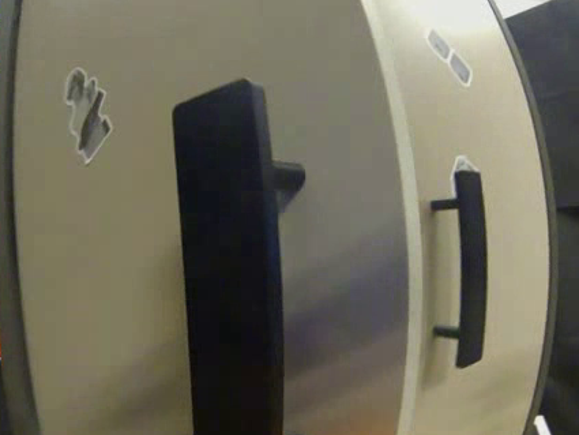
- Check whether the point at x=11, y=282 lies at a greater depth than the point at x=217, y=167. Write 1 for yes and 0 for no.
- 1
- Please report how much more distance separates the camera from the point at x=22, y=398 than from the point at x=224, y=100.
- 0.133m
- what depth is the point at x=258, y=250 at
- 0.092m
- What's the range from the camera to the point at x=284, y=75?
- 0.117m
